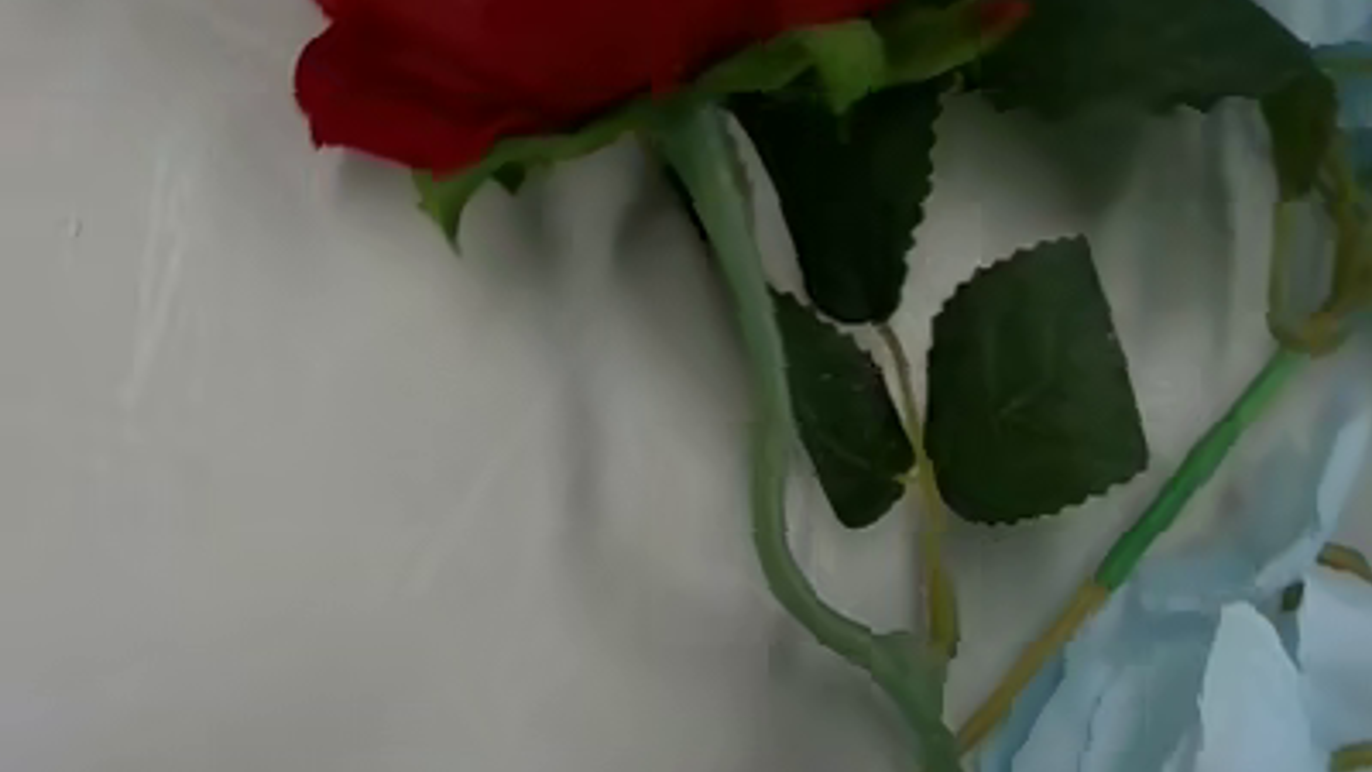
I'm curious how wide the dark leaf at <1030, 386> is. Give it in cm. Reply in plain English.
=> From the image, the width of the dark leaf at <1030, 386> is estimated at 2.7 cm.
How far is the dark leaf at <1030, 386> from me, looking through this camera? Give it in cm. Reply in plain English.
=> The depth of the dark leaf at <1030, 386> is 17.6 cm.
